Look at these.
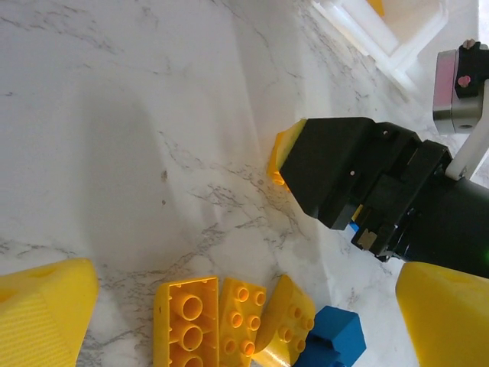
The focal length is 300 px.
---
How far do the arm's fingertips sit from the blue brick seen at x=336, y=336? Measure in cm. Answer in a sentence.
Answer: The blue brick seen at x=336, y=336 is located 16.7 cm from the end effector's fingertips.
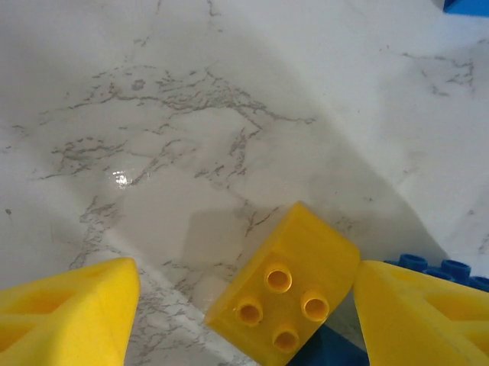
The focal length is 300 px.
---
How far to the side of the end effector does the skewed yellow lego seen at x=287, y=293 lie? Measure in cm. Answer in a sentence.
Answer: The left/right gap between the gripper fingers and the skewed yellow lego seen at x=287, y=293 measures 1.4 cm to the right.
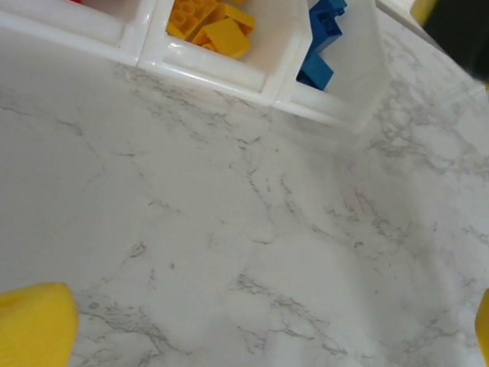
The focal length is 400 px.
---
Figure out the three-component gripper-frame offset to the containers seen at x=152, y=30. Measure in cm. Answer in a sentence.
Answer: From the current fingertip position, the containers seen at x=152, y=30 are reached by moving 9.0 cm to the left, 2.7 cm up and 22.9 cm forward.
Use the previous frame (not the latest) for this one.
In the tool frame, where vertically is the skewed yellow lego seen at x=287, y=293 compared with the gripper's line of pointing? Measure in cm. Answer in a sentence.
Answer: Seen from the wrist camera, the skewed yellow lego seen at x=287, y=293 sits off the gripper axis vertically, at 1.2 cm down.
